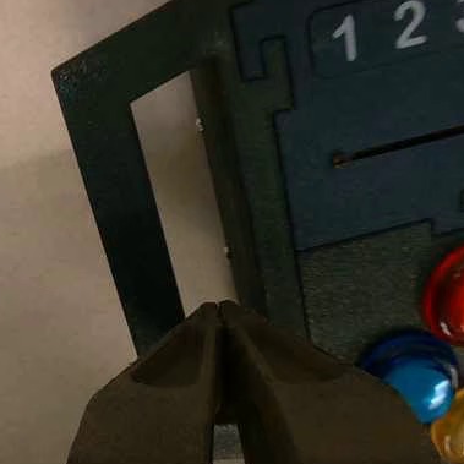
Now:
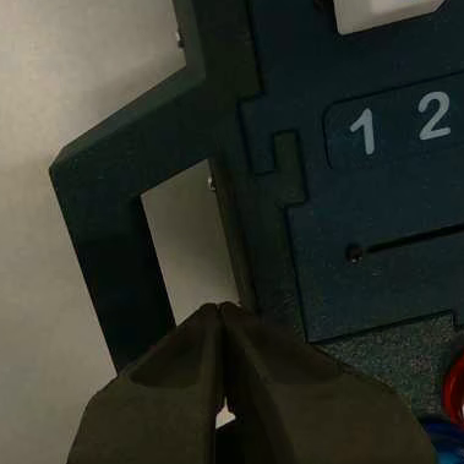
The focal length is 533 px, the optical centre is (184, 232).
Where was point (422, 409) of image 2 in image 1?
[404, 320]
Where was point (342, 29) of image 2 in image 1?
out of view
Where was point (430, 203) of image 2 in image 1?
[407, 111]
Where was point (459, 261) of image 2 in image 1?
[435, 169]
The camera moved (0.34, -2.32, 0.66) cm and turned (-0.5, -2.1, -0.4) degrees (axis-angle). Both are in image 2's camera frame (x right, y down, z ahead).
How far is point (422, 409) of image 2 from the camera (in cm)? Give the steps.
Same point in image 1: (404, 320)
Lens distortion: small
Without the rotation = (404, 320) rotated by (0.5, 2.1, 0.4) degrees = (426, 318)
Disparity in y = 318 - 409 = -91 px
Pixels from centre = 318 - 232 = 86 px
Depth = (focal length · move down - pixels from centre · move ahead) / disparity = (533 · (-2.32) - 86 · 0.66) / (-91) = (-1236.56 - 56.76) / (-91) = -1293.32 / (-91) = 14.2 cm
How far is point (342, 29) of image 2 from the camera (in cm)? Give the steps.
Same point in image 1: out of view, so can't triangulate
Estimated depth ≈ 9.9 cm
